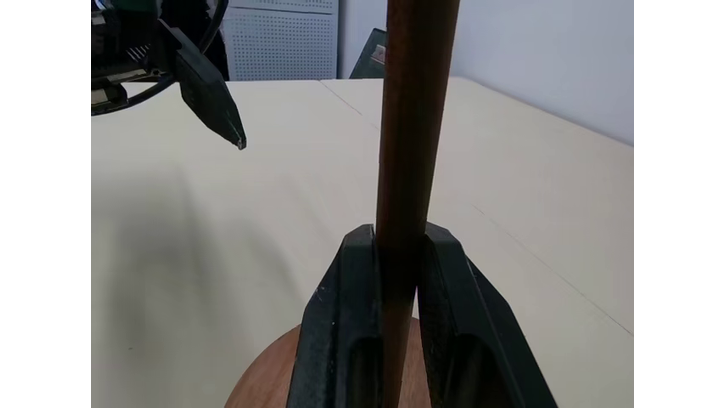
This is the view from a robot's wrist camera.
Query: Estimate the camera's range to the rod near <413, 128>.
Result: about 6.7cm
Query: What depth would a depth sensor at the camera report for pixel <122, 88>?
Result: about 17.2cm
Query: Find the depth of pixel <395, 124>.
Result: about 6.8cm
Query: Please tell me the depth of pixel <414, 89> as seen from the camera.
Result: about 6.5cm
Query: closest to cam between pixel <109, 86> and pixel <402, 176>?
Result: pixel <402, 176>
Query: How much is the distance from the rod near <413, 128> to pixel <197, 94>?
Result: about 12.8cm
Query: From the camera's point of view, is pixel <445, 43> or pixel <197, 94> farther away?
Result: pixel <197, 94>
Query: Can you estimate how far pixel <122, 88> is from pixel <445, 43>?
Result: about 17.9cm
